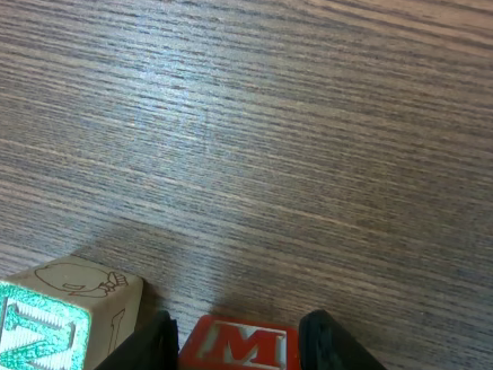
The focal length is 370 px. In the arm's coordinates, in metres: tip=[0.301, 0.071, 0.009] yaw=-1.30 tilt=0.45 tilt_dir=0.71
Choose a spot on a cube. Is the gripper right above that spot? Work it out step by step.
Cube: at (65, 305)
Going straight down, the gripper lands at: (239, 330)
Offset right in the picture ~ -0.043 m
Offset up in the picture ~ 0.006 m
Picture right, in the arm's axes = (cos(yaw), sin(yaw)) = (cos(-1.30), sin(-1.30)) = (0.267, -0.964)
Picture up, in the arm's axes = (-sin(yaw), cos(yaw)) = (0.964, 0.267)
Move = offset right * picture right + offset up * picture up = -0.043 * (0.267, -0.964) + 0.006 * (0.964, 0.267) = (-0.006, 0.043) m
Goal = tip + move = (0.301, 0.071) + (-0.006, 0.043) = (0.295, 0.114) m
Length of the move = sqrt((-0.006)**2 + 0.043**2) = 0.043 m
Lined up (within 0.02 m)? 0.043 >= 0.02, so no
